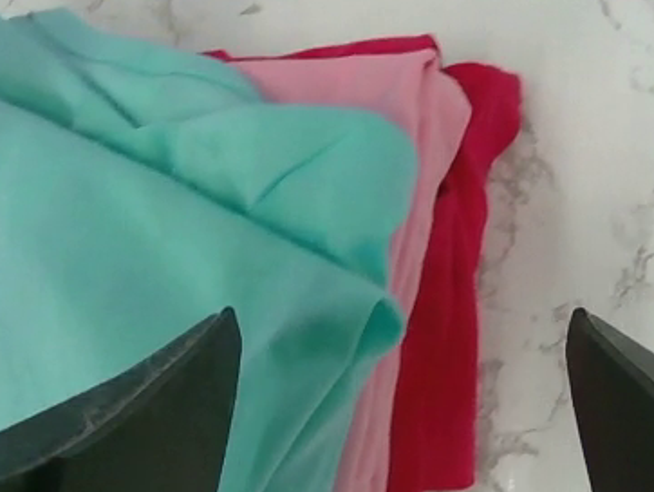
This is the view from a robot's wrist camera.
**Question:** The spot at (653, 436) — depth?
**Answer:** 3.7 in

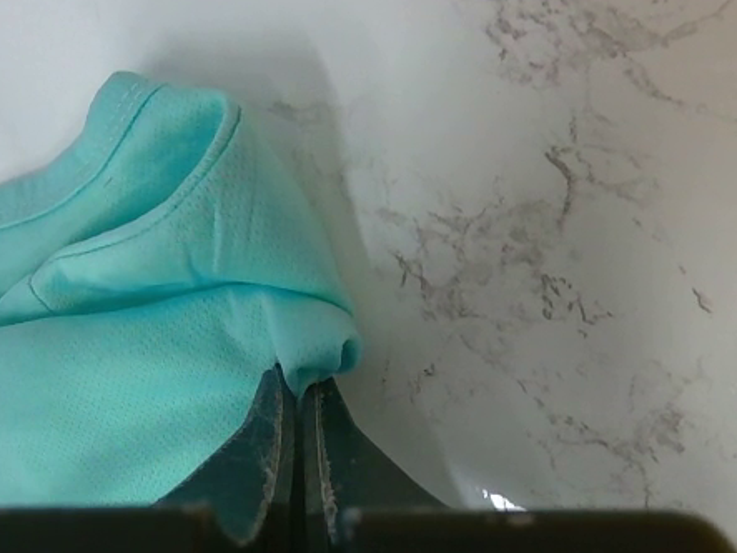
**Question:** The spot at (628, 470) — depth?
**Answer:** 5.0 in

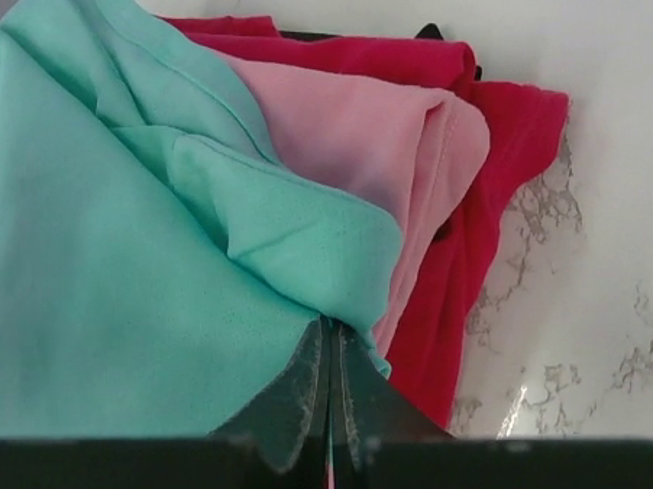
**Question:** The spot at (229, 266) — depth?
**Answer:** 6.1 in

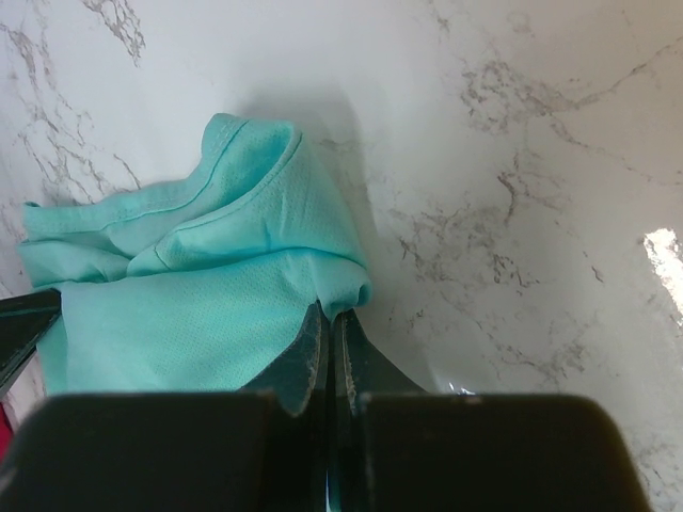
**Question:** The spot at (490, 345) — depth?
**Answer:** 5.1 in

